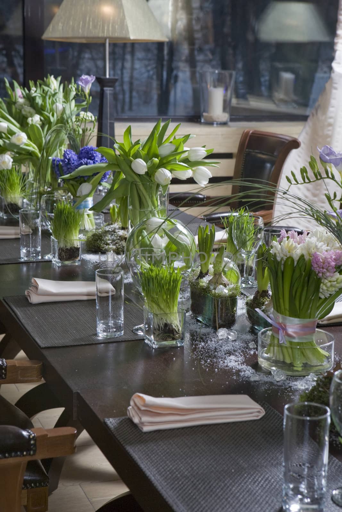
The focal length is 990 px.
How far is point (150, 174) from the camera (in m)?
2.533
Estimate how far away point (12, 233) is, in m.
3.005
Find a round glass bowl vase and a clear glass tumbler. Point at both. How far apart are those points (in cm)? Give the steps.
Round glass bowl vase: at (296, 353), depth ≈ 190.8 cm
Clear glass tumbler: at (110, 302), depth ≈ 208.4 cm
Gap in the image plane ≈ 38.2 cm
Depth gap = 208.4 - 190.8 = 17.6 cm
Distance = √(gap in the image plane² + depth gap²) = √(38.2² + 17.6²) = 42.1 cm
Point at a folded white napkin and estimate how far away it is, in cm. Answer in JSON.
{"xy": [190, 411], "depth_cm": 172.0}
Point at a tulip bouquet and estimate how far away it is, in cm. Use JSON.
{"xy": [148, 168], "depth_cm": 252.1}
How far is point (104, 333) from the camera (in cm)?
207.9
